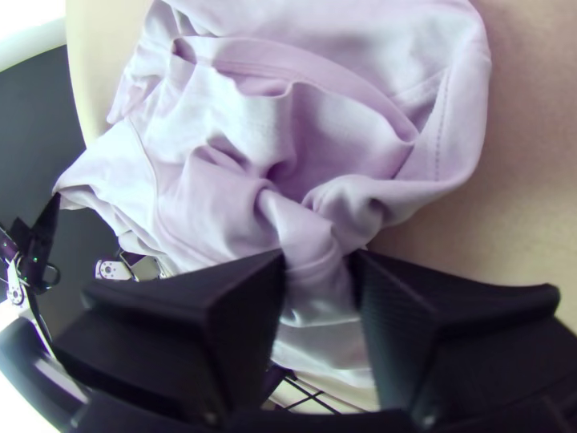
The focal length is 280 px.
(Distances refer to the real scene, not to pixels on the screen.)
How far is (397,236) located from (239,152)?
86 mm

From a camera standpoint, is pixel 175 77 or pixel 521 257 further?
pixel 175 77

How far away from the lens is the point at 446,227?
10.9 cm

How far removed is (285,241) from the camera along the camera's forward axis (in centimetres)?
9.6

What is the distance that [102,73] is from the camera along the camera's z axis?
272mm

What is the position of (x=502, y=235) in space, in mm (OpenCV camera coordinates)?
(91, 11, 92)

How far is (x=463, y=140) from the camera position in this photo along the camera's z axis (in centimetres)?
7.2

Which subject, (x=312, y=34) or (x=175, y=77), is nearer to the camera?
(x=312, y=34)

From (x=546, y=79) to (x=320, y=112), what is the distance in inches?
3.41

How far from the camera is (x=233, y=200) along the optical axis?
0.118m

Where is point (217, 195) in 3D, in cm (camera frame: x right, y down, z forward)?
(-3.2, -0.9, 12.3)

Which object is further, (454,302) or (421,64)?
(421,64)

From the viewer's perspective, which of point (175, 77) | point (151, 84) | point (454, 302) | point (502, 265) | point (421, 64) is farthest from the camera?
point (151, 84)

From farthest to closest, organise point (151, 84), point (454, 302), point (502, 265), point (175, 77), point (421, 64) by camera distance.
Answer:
point (151, 84), point (175, 77), point (502, 265), point (421, 64), point (454, 302)

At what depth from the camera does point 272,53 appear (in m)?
0.099

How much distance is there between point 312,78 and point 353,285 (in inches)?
3.10

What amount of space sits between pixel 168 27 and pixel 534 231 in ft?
0.744

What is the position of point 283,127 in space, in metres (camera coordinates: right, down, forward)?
(-0.002, -0.034, 0.103)

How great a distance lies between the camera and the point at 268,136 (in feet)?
0.347

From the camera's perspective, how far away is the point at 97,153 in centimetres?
24.1

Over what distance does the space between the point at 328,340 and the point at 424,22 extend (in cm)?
13.9

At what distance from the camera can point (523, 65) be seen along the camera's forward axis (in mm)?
55
